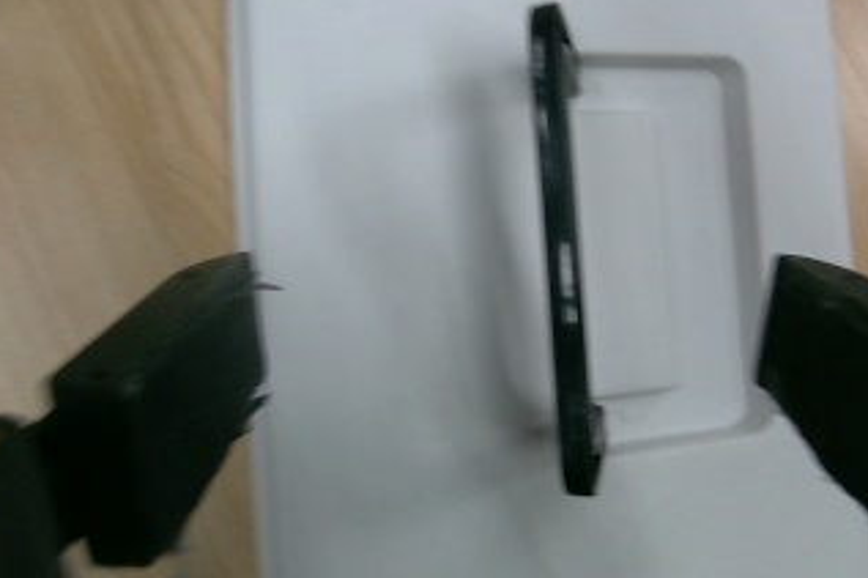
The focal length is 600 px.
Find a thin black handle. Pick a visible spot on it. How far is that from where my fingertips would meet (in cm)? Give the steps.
Where the fingertips would meet: at (508, 283), depth ≈ 11.2 cm
Thin black handle: at (554, 50), depth ≈ 12.4 cm
Ahead = object depth − fingertip depth = 12.4 − 11.2 = 1.2 cm
Right of the fingertips ≈ 1.1 cm
Down from the fingertips ≈ -4.8 cm
Straight-line distance = √(ahead² + right² + down²) = √(1.2² + 1.1² + (-4.8)²) = 5.1 cm
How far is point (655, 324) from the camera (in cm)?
16.8
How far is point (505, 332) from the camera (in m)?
0.157
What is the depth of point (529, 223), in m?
0.159
